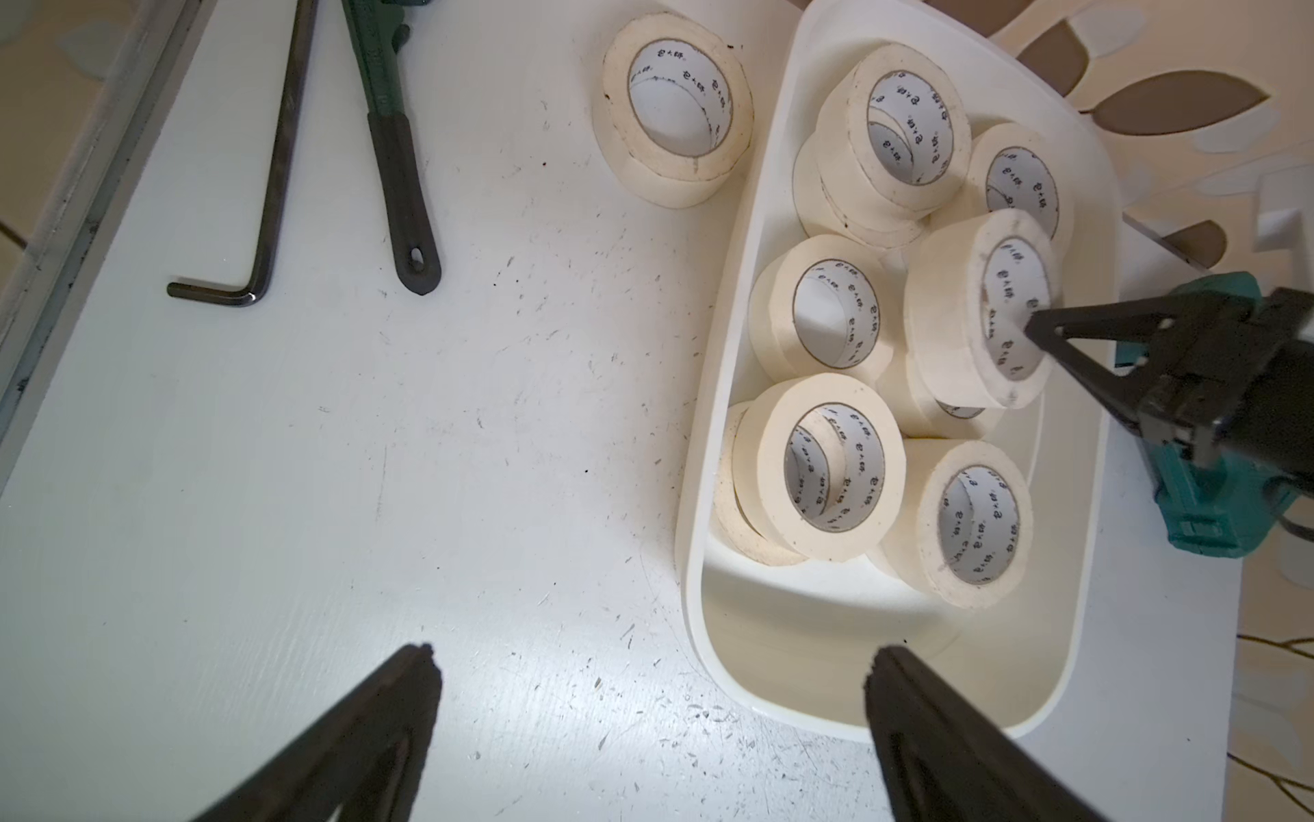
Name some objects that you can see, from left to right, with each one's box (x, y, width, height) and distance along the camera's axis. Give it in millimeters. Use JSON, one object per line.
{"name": "green pipe wrench", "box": [342, 0, 99, 295], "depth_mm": 288}
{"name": "white plastic tray", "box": [675, 0, 445, 740], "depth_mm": 362}

